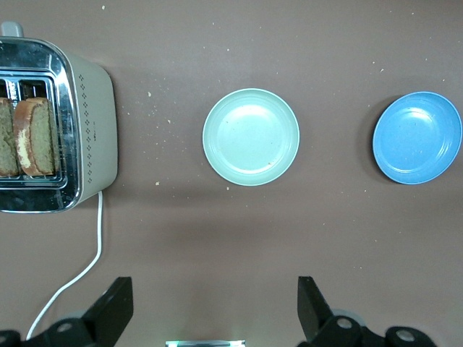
Which way, left or right, should you tell someone standing in front of the camera and facing it to turn so the bread slice at pixel (x=9, y=159) is straight ahead?
=> Right.
For a grab at the centre of this view, which way would the grab be too far relative to the toaster at pixel (x=36, y=69), left or right?
=> Right.
In a left-right flipped copy of this image, is the toaster at pixel (x=36, y=69) to the left or right of the gripper?
=> Right.
Suppose the right side of the image were blacked out. Would the bread slice at pixel (x=9, y=159) be hidden?
=> No.
